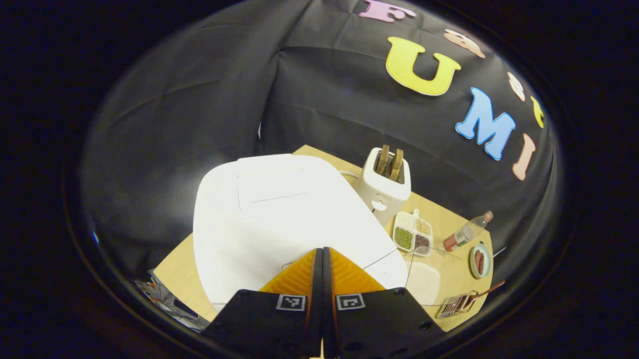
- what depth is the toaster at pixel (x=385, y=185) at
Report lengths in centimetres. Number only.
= 37.0
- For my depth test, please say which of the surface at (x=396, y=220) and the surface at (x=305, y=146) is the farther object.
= surface at (x=305, y=146)
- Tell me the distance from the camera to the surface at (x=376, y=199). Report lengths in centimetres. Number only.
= 37.7
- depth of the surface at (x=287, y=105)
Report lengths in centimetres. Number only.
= 75.1
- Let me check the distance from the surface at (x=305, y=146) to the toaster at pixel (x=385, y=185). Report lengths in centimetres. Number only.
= 55.3
